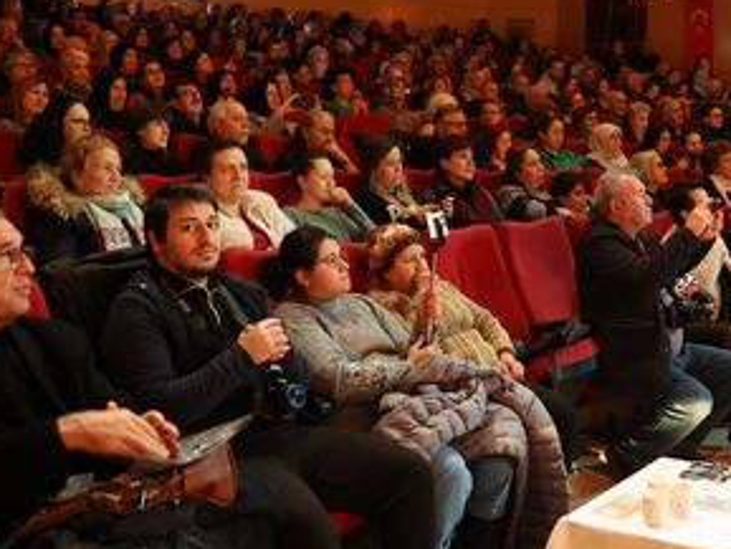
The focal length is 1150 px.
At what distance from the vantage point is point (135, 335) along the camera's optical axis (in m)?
2.32

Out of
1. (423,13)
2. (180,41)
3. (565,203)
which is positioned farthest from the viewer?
(423,13)

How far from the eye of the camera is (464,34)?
13.5 m

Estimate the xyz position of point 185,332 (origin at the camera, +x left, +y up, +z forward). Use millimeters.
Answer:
(359, -116, 2405)

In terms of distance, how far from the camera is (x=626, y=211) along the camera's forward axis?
352 cm

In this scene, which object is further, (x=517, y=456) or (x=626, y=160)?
(x=626, y=160)

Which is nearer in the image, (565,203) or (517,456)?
(517,456)

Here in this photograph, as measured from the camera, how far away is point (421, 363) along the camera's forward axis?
2.67m

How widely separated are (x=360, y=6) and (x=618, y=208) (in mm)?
10291

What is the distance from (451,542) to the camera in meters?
2.78

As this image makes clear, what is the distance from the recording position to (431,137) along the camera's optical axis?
18.9ft

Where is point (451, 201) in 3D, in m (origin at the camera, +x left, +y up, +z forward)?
(-0.34, 0.29, 4.55)

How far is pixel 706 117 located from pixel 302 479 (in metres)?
6.57

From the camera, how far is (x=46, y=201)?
3473 millimetres

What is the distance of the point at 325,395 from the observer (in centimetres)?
262

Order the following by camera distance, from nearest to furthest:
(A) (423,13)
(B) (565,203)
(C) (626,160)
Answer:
(B) (565,203)
(C) (626,160)
(A) (423,13)

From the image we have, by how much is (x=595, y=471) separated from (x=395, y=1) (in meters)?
10.8

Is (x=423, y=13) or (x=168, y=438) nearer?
(x=168, y=438)

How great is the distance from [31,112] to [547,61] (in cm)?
724

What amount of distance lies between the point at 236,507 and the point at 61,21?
263 inches

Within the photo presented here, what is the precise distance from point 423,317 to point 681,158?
514cm

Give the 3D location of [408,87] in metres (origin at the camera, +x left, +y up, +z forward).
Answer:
(-0.30, 1.31, 8.00)

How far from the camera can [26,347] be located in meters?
2.12
